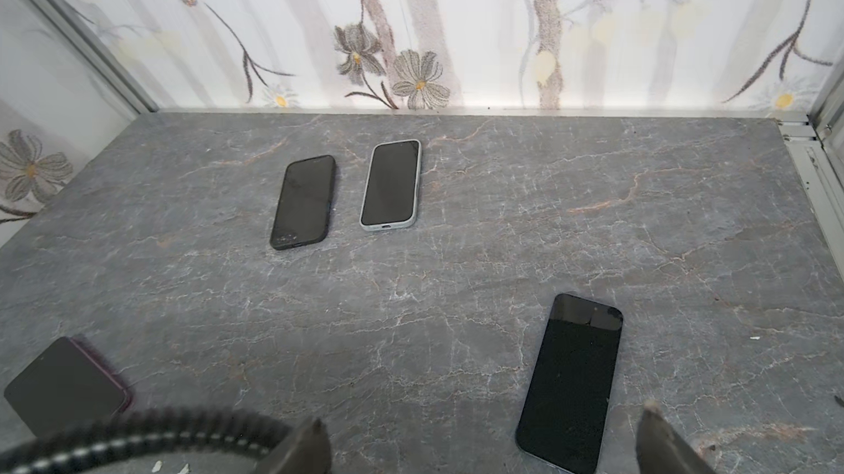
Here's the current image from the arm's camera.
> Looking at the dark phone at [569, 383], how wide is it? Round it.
about 7 centimetres
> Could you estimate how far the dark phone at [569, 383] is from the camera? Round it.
about 34 centimetres
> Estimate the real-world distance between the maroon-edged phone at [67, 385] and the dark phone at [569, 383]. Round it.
about 54 centimetres
